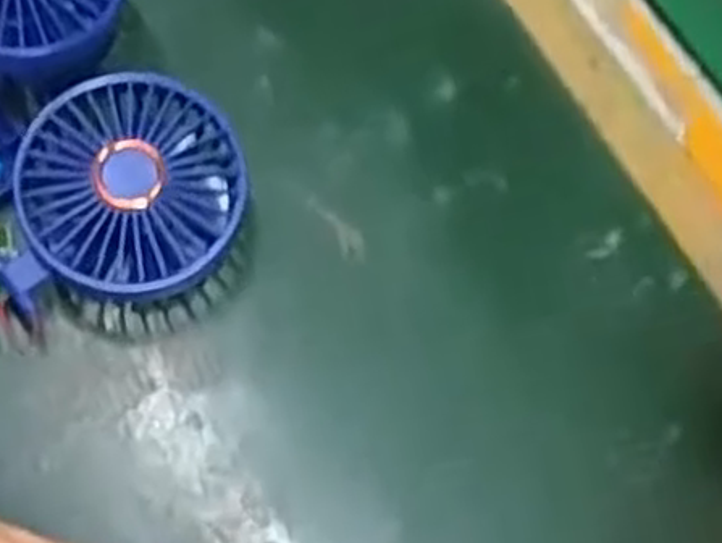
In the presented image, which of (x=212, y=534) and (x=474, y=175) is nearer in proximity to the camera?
(x=212, y=534)

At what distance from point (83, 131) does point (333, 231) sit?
0.364 feet

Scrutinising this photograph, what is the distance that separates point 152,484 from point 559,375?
17.0cm

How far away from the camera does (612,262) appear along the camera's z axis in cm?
47.2

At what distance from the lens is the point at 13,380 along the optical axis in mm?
429

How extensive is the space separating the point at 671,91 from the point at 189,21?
0.677 ft

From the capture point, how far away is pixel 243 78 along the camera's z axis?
1.597ft

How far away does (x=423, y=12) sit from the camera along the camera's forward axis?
1.619ft

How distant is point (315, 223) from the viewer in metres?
0.467

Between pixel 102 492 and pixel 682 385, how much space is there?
0.233 m

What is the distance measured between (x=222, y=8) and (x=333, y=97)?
0.067m

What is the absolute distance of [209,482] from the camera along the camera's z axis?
424mm

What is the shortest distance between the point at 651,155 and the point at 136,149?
0.212m

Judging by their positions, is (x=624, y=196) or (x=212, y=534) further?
(x=624, y=196)

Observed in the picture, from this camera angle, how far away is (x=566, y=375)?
46.5cm

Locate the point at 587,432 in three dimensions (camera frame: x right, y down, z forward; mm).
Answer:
(89, 65, 459)

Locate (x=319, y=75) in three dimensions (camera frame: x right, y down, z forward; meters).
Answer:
(-0.019, -0.084, 0.486)

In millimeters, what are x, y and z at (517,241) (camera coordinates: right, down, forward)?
(63, -12, 472)

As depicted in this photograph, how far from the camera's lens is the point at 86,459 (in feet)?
1.382

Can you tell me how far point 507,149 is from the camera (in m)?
0.477
